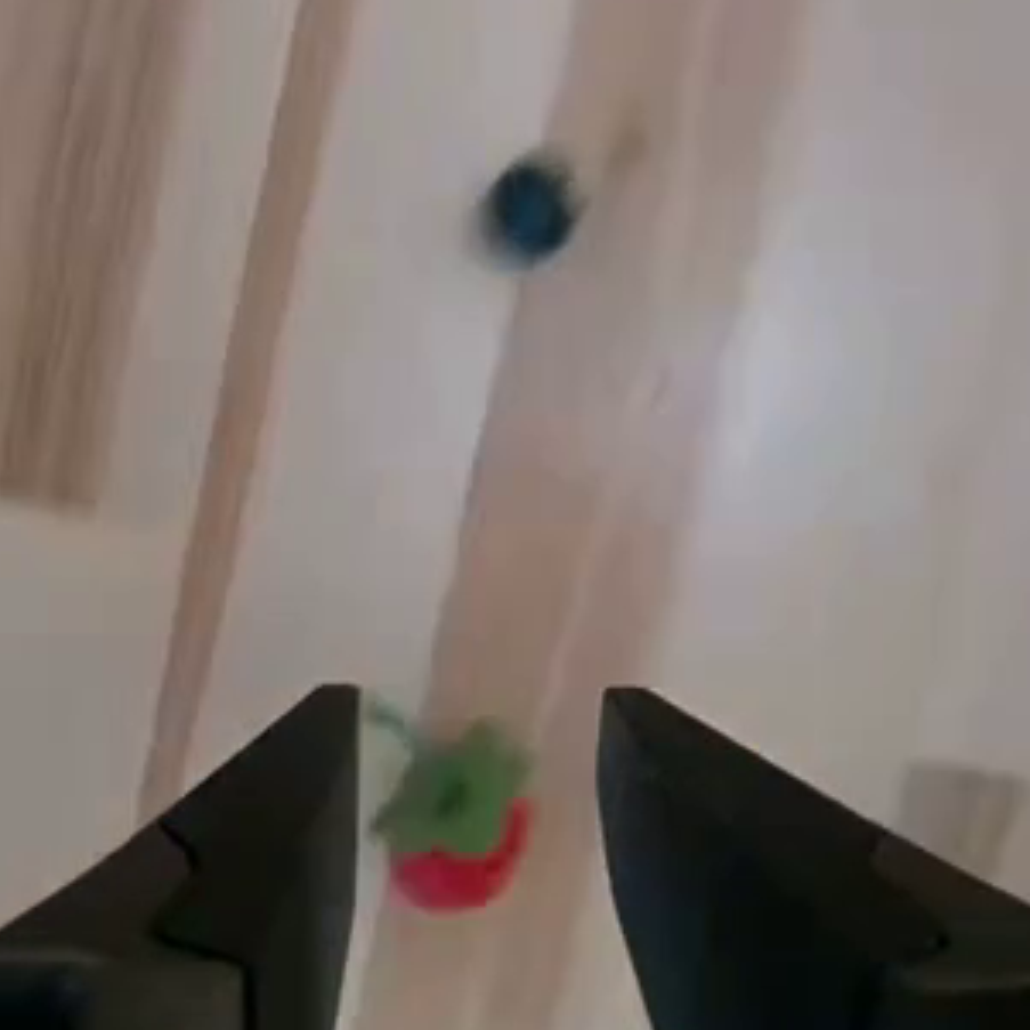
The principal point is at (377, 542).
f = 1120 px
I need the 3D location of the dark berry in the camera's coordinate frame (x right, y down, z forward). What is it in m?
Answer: (0.024, -0.054, 0.182)
